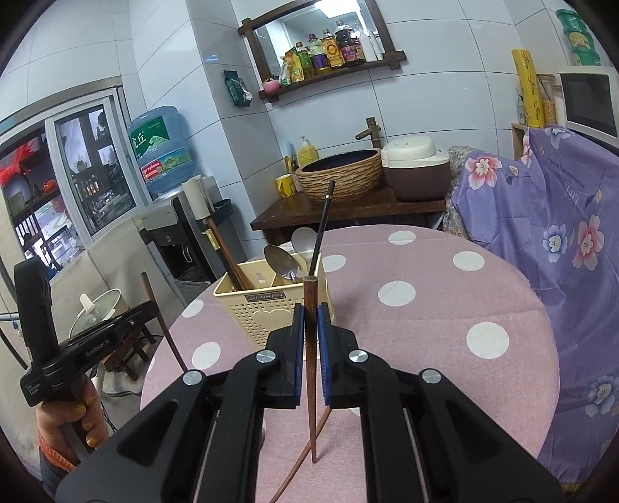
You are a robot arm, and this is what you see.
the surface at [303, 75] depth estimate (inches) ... 36
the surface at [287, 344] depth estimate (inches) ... 3
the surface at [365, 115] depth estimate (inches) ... 40
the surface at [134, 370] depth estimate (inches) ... 20
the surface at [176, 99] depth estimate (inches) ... 33
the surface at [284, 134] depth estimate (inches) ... 47
